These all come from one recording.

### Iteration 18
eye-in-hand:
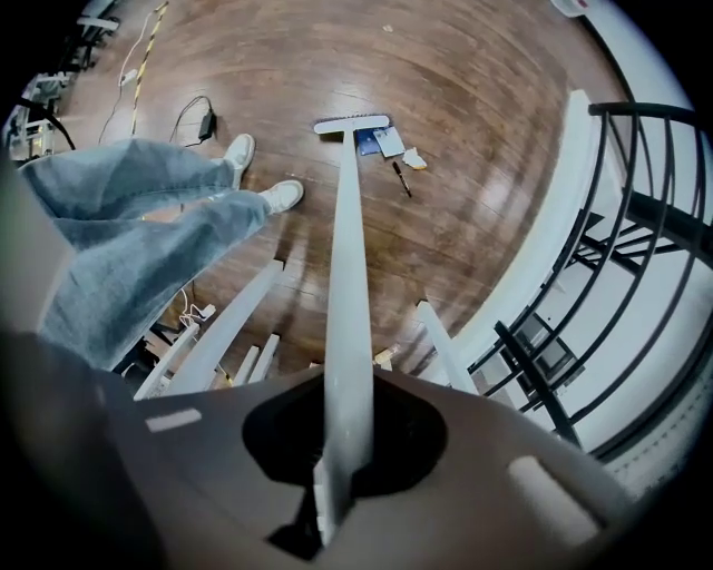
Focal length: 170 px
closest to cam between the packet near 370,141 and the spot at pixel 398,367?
the packet near 370,141

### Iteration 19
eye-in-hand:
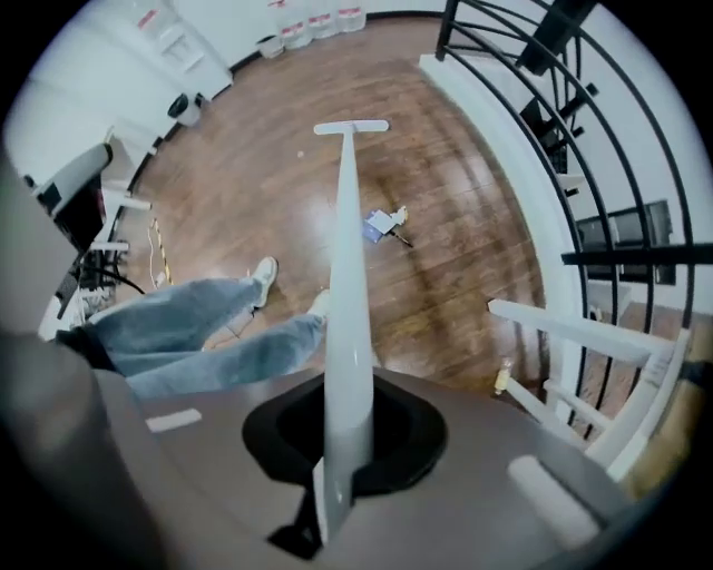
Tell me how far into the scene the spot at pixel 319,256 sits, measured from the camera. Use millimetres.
766 mm
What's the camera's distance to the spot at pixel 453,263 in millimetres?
685 mm
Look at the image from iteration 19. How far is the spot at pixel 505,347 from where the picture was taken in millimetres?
662 mm
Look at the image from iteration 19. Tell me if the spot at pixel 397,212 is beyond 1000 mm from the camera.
no
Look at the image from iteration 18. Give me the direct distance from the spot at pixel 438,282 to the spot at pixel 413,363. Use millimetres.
686 mm
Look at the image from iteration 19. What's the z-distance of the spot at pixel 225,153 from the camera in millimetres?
808 mm
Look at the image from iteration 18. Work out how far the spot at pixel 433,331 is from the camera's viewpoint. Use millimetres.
654 mm
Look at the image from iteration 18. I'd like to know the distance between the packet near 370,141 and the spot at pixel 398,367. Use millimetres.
1320 mm
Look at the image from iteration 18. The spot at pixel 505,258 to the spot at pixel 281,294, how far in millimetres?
1154 mm
